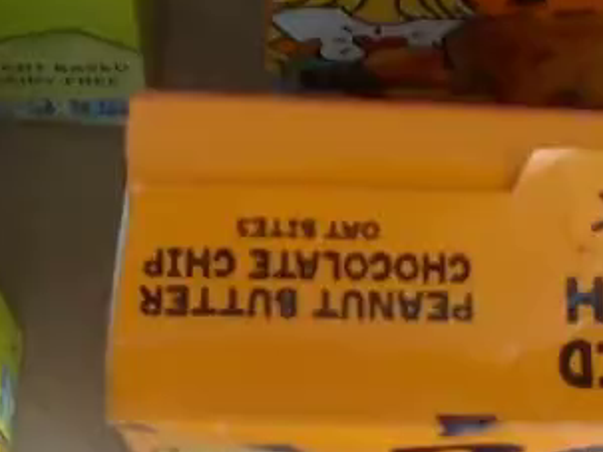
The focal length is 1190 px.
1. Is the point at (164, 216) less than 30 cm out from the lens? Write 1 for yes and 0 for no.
1
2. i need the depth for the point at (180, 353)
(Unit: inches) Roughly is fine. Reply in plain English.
In camera coordinates, the point at (180, 353) has a depth of 6 in.
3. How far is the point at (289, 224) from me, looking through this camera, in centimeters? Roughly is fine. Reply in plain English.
The range from the camera to the point at (289, 224) is 17 cm.
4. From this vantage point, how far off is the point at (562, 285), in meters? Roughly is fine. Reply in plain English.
The depth of the point at (562, 285) is 0.17 m.
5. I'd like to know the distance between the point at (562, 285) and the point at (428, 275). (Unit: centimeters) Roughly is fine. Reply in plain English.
The direct distance between the point at (562, 285) and the point at (428, 275) works out to 2 cm.
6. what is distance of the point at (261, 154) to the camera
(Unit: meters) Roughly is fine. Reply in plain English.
The range from the camera to the point at (261, 154) is 0.17 m.
